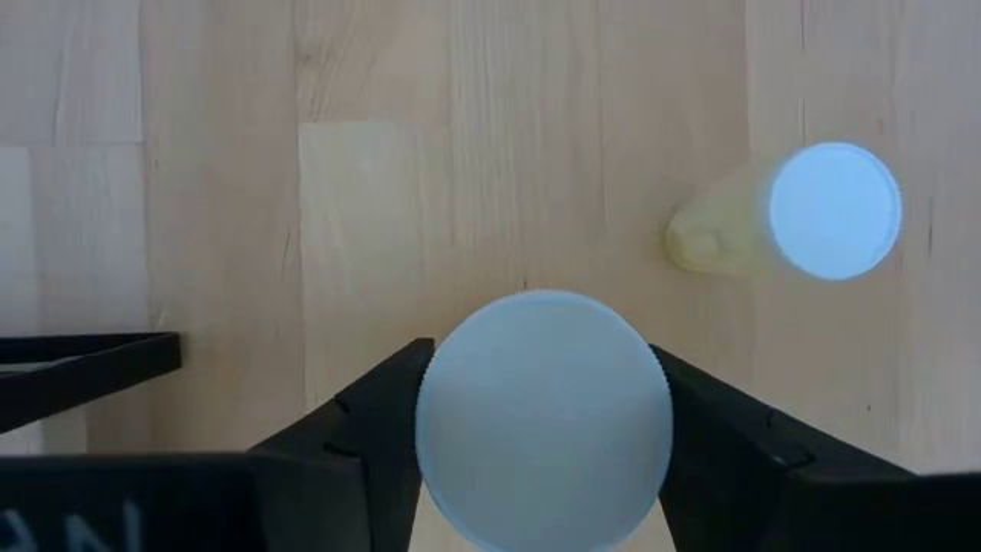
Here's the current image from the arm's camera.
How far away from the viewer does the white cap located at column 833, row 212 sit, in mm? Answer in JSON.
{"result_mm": 93}
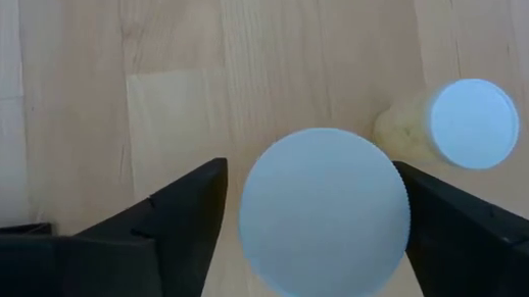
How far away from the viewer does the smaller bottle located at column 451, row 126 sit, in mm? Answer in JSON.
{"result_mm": 93}
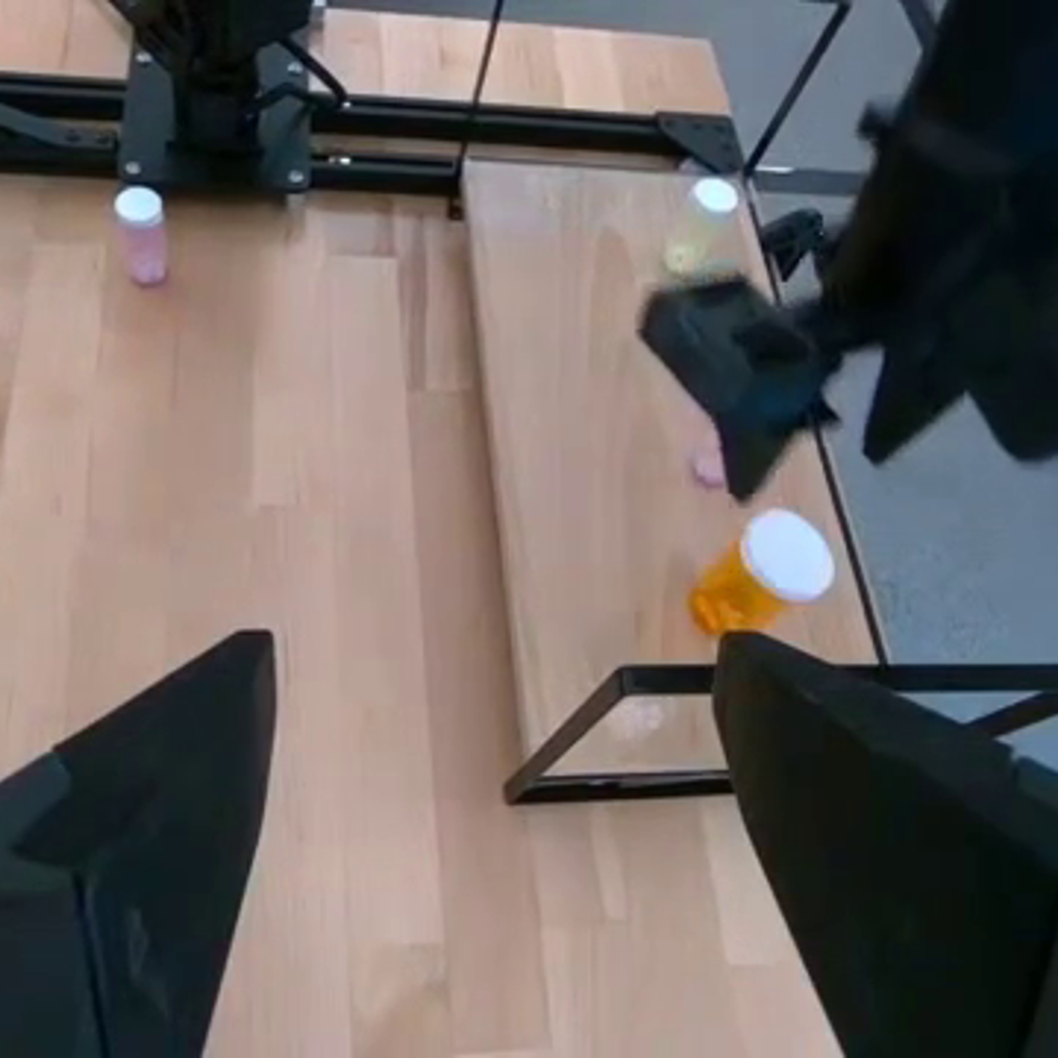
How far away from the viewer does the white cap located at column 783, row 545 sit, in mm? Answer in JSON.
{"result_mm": 444}
